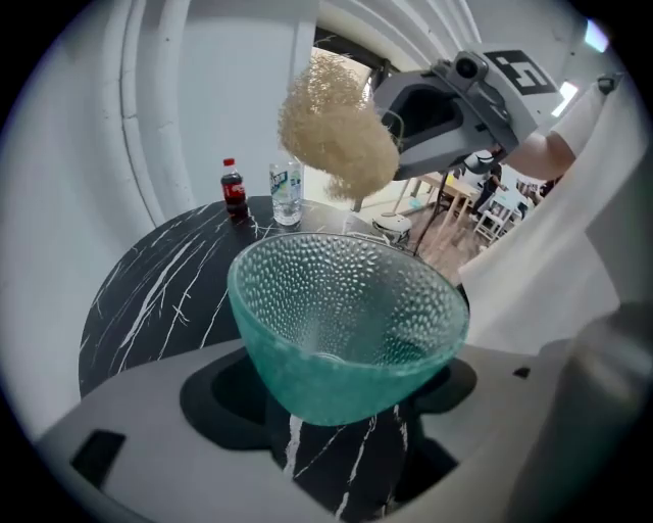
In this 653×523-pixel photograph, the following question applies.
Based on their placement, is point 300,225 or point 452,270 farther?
point 452,270

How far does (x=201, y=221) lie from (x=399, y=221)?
1.669m

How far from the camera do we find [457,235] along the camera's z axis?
193.9 cm

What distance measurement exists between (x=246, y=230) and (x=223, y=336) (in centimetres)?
26.5

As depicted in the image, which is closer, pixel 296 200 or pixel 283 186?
pixel 283 186

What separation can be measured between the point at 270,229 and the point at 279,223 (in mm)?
34

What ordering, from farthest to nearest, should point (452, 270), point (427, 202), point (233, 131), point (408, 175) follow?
point (427, 202) → point (452, 270) → point (233, 131) → point (408, 175)

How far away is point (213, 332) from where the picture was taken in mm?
182

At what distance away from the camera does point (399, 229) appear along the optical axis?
4.739 feet

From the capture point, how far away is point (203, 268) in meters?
0.261

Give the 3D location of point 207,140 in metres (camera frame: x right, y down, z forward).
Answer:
(-0.512, -0.505, 0.454)

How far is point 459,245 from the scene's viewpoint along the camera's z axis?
1730 mm

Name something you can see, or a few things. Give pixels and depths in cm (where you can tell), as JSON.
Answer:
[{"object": "table", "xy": [153, 297]}, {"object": "loofah", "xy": [336, 127]}, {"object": "cup", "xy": [347, 317]}, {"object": "water bottle", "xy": [286, 188]}, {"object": "cola bottle", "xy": [234, 186], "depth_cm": 34.1}]

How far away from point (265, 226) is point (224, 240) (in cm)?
10.8

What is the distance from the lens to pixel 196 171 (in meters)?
0.469

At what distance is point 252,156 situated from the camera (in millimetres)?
643

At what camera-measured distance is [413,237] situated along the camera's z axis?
1.736 m

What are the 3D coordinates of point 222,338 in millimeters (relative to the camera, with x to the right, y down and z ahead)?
(-148, 112, 178)
